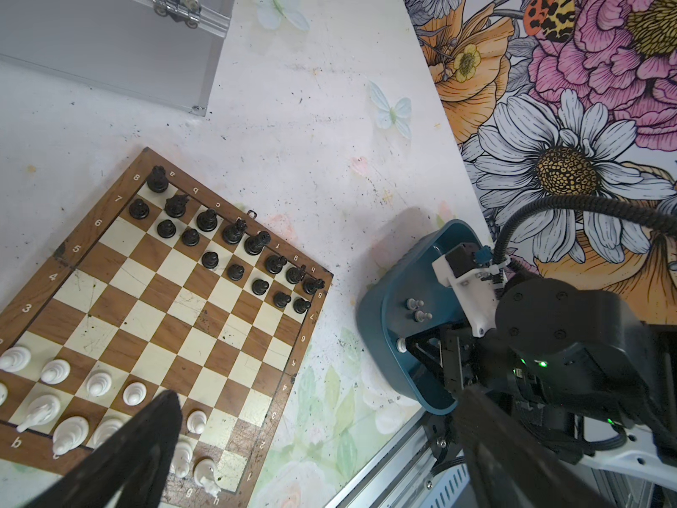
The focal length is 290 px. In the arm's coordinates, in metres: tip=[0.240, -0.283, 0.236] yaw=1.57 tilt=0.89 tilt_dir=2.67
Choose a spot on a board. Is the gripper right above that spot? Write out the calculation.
Board: pixel (26, 308)
Spot straight below the gripper: (208, 363)
Error right in the picture ~ -0.133 m
Error up in the picture ~ 0.041 m
Picture right, in the arm's axes = (cos(yaw), sin(yaw)) = (cos(1.57), sin(1.57)) = (0.001, 1.000)
Picture up, in the arm's axes = (-sin(yaw), cos(yaw)) = (-1.000, 0.001)
Move = error right * picture right + error up * picture up = -0.133 * (0.001, 1.000) + 0.041 * (-1.000, 0.001) = (-0.041, -0.133) m
Goal = tip + move = (0.240, -0.283) + (-0.041, -0.133) = (0.199, -0.416) m
Length of the move = sqrt((-0.041)**2 + (-0.133)**2) = 0.139 m
Lined up (within 0.02 m)? 0.139 >= 0.02, so no
